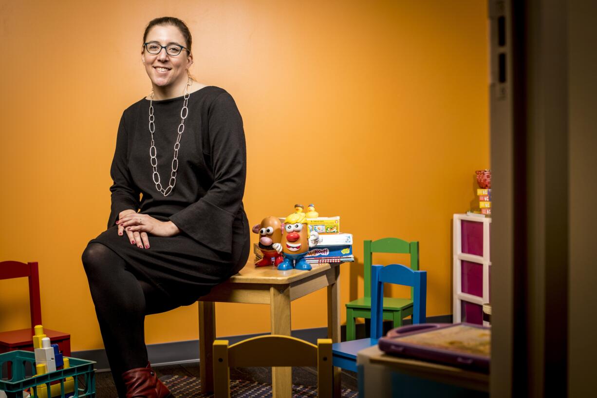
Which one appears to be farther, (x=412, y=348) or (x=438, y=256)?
(x=438, y=256)

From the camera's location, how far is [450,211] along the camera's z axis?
146 inches

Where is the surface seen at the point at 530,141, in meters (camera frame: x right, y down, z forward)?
(0.28, -0.07, 0.72)

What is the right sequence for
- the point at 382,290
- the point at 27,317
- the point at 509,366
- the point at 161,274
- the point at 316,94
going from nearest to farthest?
the point at 509,366, the point at 161,274, the point at 382,290, the point at 27,317, the point at 316,94

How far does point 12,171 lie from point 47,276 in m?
0.54

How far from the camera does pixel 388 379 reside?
0.93 m

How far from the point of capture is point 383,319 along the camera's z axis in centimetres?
308

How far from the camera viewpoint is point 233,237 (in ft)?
6.95

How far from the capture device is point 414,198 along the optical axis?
3.60m

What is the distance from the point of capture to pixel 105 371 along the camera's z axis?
294 centimetres

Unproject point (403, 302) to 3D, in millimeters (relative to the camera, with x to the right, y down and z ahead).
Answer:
(555, 546, 3090)

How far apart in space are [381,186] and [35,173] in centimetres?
189

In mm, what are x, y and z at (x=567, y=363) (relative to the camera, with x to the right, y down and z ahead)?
(328, 201, 718)

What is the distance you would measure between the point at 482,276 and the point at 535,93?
9.46ft

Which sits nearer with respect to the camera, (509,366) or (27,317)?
(509,366)

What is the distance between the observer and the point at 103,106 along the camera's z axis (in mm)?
2930

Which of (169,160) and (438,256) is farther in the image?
(438,256)

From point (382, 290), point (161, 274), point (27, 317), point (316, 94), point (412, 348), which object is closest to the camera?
point (412, 348)

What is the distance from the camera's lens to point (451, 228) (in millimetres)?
3715

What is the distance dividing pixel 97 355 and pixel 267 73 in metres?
1.72

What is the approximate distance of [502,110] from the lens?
730 millimetres

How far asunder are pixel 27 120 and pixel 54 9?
0.56m

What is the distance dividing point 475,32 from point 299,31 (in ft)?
3.97
